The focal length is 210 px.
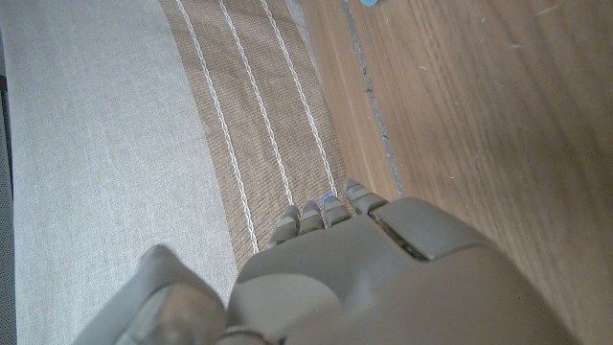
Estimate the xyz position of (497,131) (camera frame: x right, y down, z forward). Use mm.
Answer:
(168, -36, 184)

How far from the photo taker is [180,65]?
56.1 centimetres

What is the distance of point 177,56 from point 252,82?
0.709ft

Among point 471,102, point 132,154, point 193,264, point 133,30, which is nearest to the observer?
point 471,102

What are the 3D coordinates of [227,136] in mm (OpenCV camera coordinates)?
(-181, -91, 523)

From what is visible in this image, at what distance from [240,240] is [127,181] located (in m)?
0.305

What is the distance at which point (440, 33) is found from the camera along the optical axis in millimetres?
211

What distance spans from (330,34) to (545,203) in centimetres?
35.3

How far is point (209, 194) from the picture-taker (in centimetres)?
50.0

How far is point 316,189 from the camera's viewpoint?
49.8 cm

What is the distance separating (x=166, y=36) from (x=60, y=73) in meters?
0.288

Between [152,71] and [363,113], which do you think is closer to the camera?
[363,113]

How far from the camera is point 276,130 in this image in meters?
0.520

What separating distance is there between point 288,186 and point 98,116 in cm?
51.5

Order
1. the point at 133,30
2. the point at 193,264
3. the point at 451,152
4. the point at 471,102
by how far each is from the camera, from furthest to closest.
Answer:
1. the point at 133,30
2. the point at 193,264
3. the point at 451,152
4. the point at 471,102

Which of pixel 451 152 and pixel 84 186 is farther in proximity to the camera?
pixel 84 186

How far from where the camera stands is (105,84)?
1.837ft

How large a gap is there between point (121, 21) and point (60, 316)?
2.243 feet

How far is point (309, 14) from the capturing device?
1.657 ft

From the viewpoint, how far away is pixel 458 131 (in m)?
0.217

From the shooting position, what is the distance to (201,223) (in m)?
0.489

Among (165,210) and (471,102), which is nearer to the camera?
(471,102)

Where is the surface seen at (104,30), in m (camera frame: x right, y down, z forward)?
(-0.540, -0.371, 0.589)
